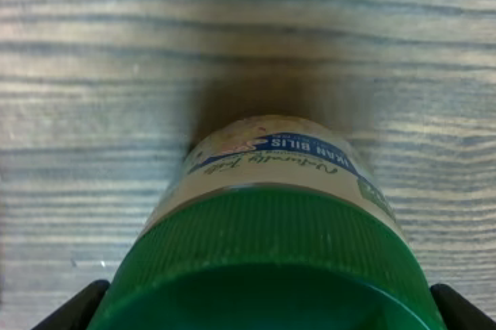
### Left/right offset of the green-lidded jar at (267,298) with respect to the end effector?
Around 2 millimeters left.

